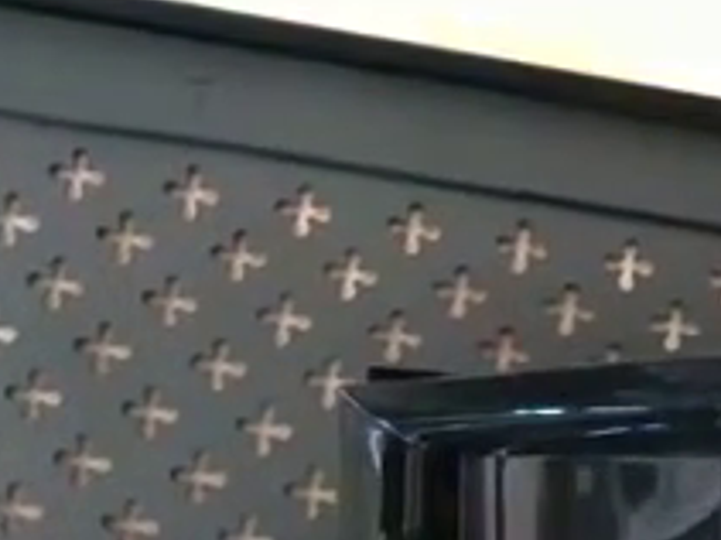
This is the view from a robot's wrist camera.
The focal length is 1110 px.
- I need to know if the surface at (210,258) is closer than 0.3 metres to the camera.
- yep
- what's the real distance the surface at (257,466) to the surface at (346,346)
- 0.021 metres
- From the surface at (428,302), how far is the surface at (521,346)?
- 0.015 metres
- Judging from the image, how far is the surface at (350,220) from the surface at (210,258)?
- 0.021 metres
